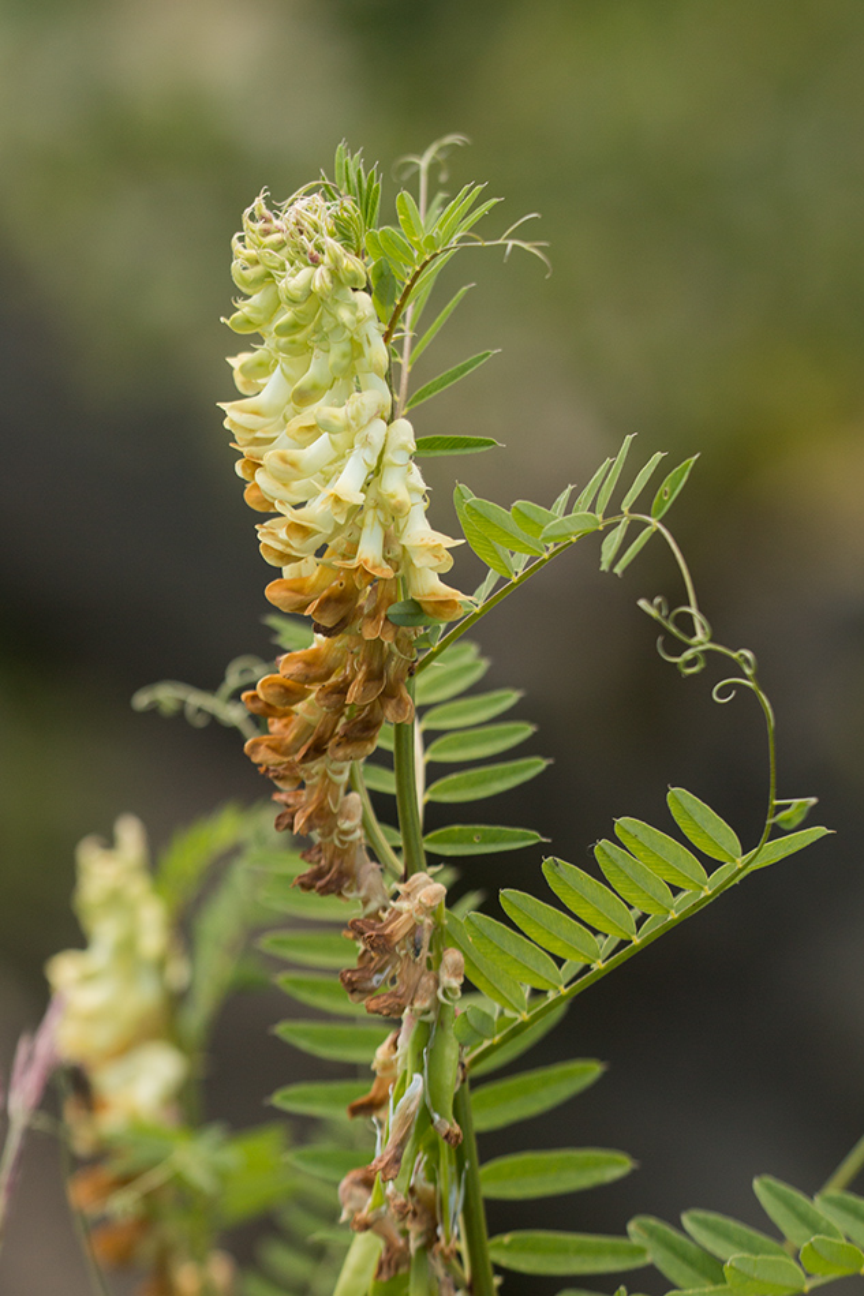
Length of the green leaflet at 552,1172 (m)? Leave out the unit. 0.022
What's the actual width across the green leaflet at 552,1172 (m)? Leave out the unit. 0.006
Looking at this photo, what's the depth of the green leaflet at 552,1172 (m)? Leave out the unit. 0.234
